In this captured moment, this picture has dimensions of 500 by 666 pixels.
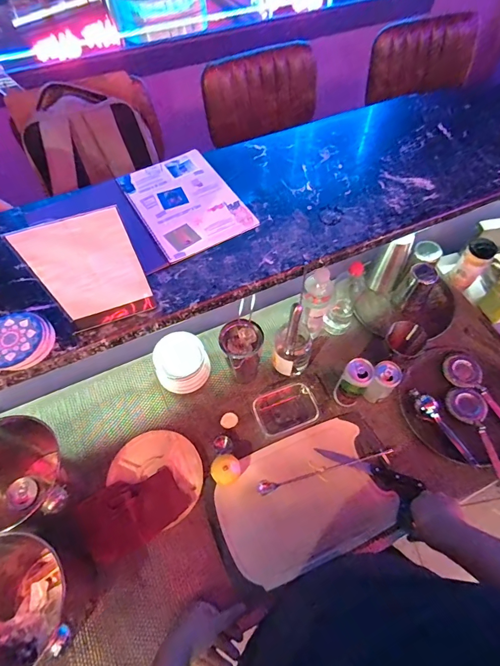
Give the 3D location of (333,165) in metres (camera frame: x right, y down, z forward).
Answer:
(0.198, -0.398, 0.876)

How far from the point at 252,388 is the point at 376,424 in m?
0.295

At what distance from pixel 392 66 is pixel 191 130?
0.970m

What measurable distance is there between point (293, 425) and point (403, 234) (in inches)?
19.23

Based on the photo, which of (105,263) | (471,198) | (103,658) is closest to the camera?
(105,263)

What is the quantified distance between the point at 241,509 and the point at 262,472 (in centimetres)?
8.4

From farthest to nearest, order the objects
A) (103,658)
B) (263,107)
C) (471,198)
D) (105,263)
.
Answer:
(263,107), (471,198), (103,658), (105,263)

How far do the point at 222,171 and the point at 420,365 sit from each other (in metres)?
0.660

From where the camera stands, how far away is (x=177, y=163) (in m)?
0.897

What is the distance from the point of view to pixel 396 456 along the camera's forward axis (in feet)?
2.663

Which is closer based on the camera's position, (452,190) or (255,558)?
(255,558)

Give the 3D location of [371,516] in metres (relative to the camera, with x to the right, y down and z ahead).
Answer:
(0.247, 0.373, 0.752)

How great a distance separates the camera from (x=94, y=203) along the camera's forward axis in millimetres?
818

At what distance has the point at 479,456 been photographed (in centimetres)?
79.4

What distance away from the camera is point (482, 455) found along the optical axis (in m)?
0.795

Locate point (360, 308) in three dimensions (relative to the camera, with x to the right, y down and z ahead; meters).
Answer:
(0.301, -0.068, 1.009)

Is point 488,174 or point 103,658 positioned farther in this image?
point 488,174

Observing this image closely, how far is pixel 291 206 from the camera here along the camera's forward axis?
81.2cm

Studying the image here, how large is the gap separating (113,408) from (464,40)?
1.683 metres

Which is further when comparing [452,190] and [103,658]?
[452,190]

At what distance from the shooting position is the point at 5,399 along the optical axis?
2.841 ft

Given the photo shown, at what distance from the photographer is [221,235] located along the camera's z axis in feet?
2.503

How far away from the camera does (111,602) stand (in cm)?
68.1
